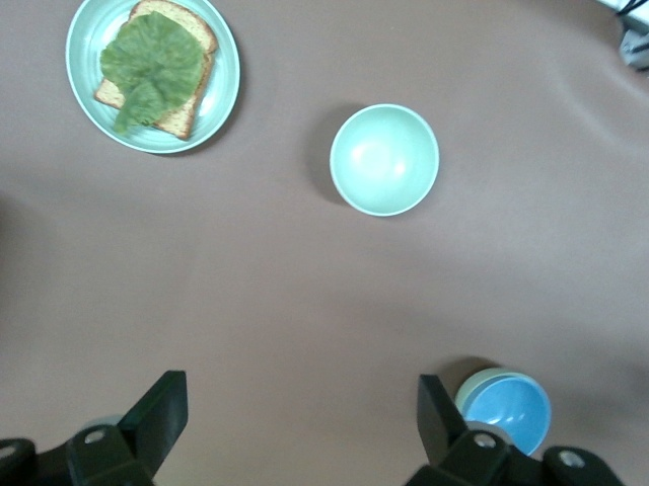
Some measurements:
Input: The blue bowl at 504,412 is how far from the camera, in meters? Return JSON.
Output: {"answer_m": 0.603}
Input: Depth check: is the green bowl at 467,389 in front of the surface at 149,91 from the camera's point of view? Return JSON.
Output: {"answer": false}
Input: Estimate how far the green bowl at 467,389 lies from the surface at 235,389 in the physical scene. Give it in meters. Return JSON.
Output: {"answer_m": 0.343}
Input: In terms of depth, which comes first from the camera: the surface at 582,467 or the surface at 352,261? Return JSON.
Output: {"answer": "surface at 582,467"}
Input: The surface at 235,389 — depth, in meters? Return JSON.
Output: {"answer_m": 0.583}
Input: Compute the depth of the surface at 619,181 in camera coordinates. Give it in meters. Return JSON.
Output: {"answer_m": 0.576}
